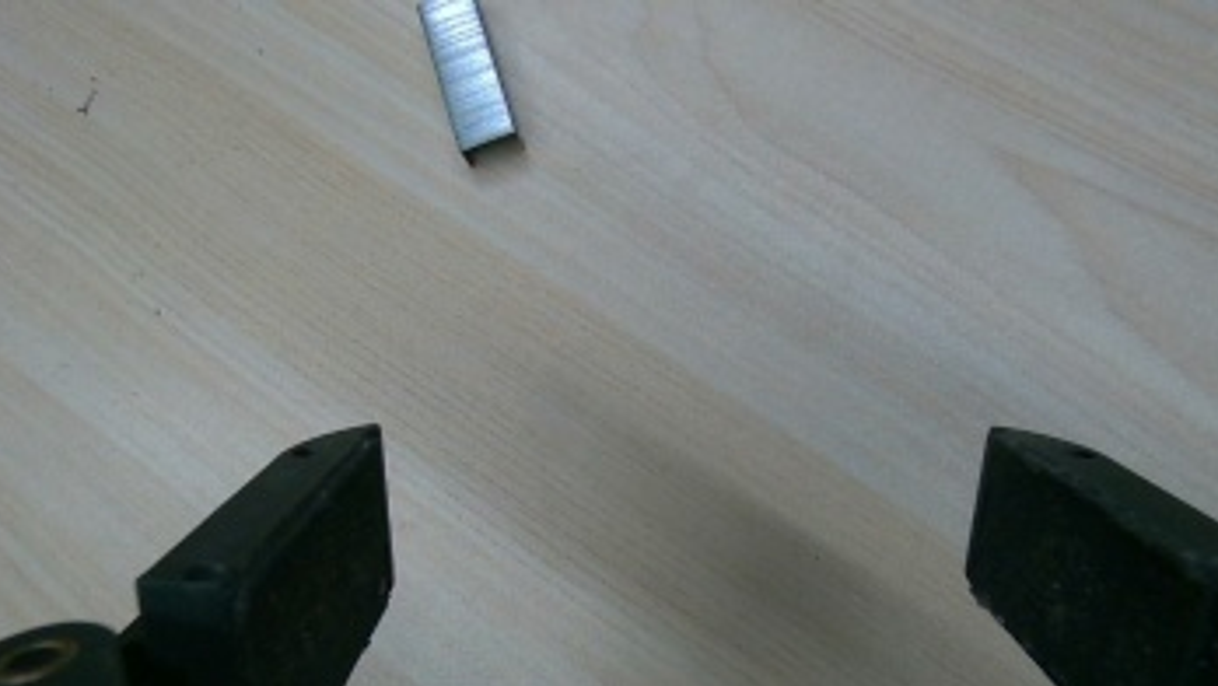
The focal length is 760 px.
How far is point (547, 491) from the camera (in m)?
0.15
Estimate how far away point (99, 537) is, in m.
0.16
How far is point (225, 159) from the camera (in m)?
0.17
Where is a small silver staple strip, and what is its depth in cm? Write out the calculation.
Pixel: (463, 75)
Edges: (442, 83), (496, 67)
Span in pixels = sqrt((496 - 442)**2 + (83 - 67)**2) = 56 px
Actual span ~ 1.2 cm
Depth = focal length * actual span / span in pixels = 760 * 1.2 / 56 = 16.3 cm
